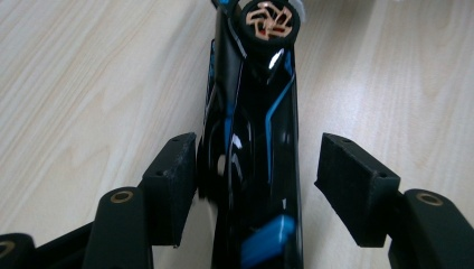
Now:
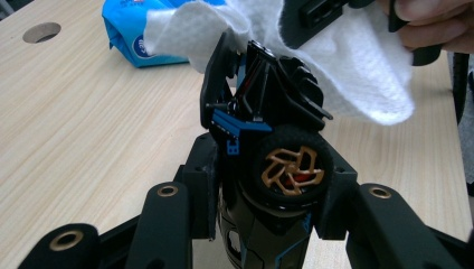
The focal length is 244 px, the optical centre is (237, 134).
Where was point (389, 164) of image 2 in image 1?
[460, 28]
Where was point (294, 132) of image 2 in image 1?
moved
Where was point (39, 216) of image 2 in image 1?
[8, 92]
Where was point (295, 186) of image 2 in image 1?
moved
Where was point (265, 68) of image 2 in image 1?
moved
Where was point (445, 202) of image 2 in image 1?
out of view
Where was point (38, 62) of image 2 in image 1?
out of view
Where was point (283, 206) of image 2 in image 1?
moved
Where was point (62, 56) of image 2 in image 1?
out of view
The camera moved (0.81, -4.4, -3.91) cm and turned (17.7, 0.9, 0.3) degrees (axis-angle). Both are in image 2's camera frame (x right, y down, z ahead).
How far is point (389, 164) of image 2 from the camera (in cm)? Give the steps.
Match in image 1: (460, 28)
Lens distortion: small
Without the rotation = (460, 28) rotated by (-17.7, -0.9, -0.3) degrees = (436, 109)
Shift in y = 109 - 164 = -55 px
Pixels from centre = 109 - 134 = -25 px
Depth = (focal length × move down - pixels from centre × move ahead) / shift = (244 × (-4.4) - (-25) × (-3.91)) / (-55) = (-1073.6 - 97.75) / (-55) = -1171.35 / (-55) = 21.3 cm
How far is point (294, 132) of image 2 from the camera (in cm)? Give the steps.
Match in image 1: it moved, so can't triangulate
Depth by eye ≈ 7.2 cm
